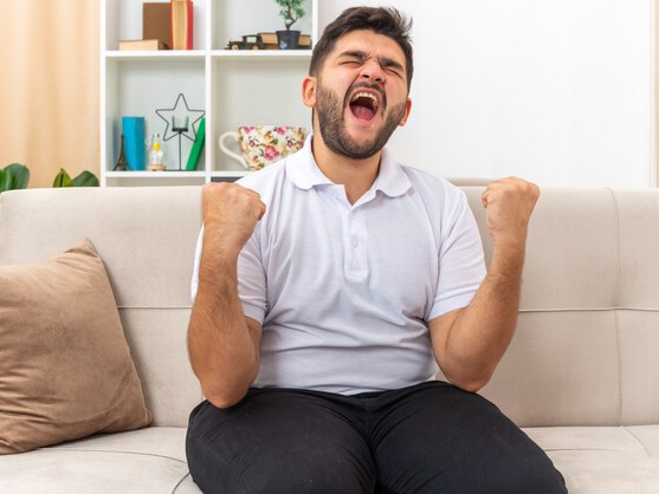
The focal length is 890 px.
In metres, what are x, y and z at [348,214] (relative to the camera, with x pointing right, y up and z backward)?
(0.03, 0.06, -1.64)

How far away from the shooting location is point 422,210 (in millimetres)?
1680

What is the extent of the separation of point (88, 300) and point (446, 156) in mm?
2183

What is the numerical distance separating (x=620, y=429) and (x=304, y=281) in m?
0.74

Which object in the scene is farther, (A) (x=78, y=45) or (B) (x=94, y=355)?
(A) (x=78, y=45)

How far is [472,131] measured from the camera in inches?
141

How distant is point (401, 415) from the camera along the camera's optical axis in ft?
4.81

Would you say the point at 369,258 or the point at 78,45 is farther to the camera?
the point at 78,45

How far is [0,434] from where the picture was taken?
5.03 ft

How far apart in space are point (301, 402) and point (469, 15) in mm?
2489

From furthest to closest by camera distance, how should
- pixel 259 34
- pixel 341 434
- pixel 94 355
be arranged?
pixel 259 34 > pixel 94 355 > pixel 341 434

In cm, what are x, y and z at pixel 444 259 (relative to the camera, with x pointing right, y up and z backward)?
(21, -2, -165)

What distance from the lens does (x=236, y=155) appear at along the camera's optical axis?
11.3 ft

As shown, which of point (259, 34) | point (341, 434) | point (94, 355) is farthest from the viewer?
point (259, 34)

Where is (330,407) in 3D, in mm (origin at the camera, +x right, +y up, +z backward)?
(2, -267, -1478)

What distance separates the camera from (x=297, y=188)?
166 centimetres

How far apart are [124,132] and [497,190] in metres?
2.31

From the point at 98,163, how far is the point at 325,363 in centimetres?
230

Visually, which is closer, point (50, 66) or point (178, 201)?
point (178, 201)

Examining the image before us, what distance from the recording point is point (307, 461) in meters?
1.28

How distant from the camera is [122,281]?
1.81 m

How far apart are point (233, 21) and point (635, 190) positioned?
6.92ft

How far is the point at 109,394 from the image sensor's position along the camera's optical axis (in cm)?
165
